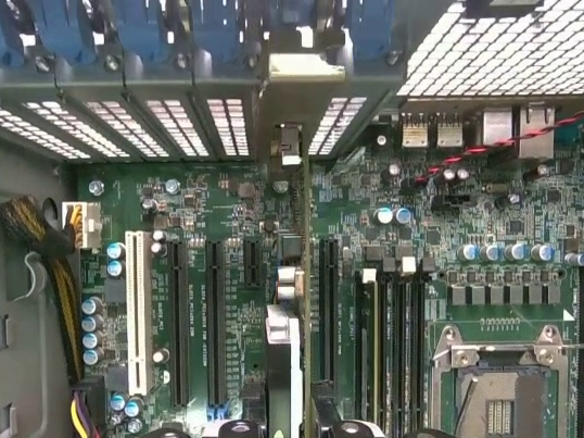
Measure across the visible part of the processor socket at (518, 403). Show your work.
Physical span ≈ 7.7 cm
Opposite edges: (431, 403), (568, 403)
Span in pixels = 568 - 431 = 137 px
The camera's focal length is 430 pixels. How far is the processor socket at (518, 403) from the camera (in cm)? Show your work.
Depth = focal length * physical span / span in pixels = 430 * 7.7 / 137 = 24.2 cm
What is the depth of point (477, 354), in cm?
23.4
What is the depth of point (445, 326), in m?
0.235
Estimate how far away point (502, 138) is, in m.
0.205
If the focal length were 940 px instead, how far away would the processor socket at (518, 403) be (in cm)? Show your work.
Depth = focal length * physical span / span in pixels = 940 * 7.7 / 137 = 52.8 cm
